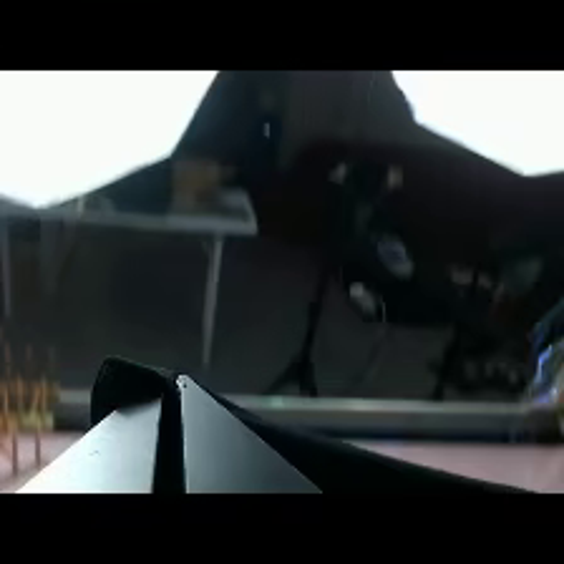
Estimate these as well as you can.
Prompt: More than 4.9 centimetres between the camera and the surface at (202, 467)? Yes or no?
Response: yes

Prompt: Is it the case that the surface at (180, 429) lies farther from the camera than the surface at (84, 469)? Yes or no?
Response: yes

Prompt: what is distance of the surface at (159, 441) to the camera
Roughly is fine.
Response: The range from the camera to the surface at (159, 441) is 12 centimetres.

